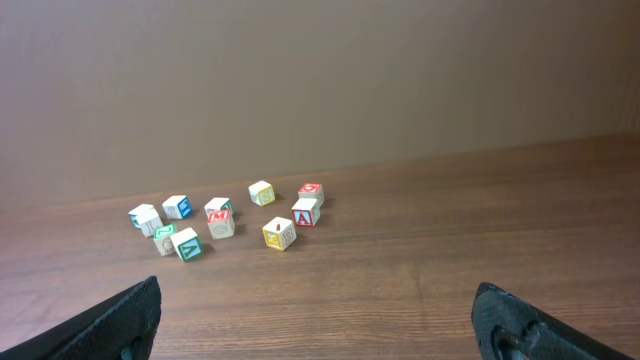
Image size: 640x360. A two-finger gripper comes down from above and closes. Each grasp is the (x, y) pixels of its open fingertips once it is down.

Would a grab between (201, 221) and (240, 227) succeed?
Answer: Yes

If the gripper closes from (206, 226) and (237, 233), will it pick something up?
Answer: Yes

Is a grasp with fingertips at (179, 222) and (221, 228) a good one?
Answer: No

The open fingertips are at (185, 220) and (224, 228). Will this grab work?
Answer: No

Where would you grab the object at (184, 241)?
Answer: [[162, 261], [201, 233]]

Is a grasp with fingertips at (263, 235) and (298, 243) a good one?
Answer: Yes

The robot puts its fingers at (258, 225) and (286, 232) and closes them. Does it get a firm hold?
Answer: No

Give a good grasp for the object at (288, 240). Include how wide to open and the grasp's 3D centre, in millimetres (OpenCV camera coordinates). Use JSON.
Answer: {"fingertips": [[261, 235], [300, 244]], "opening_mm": 66, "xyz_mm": [-49, 81, 438]}

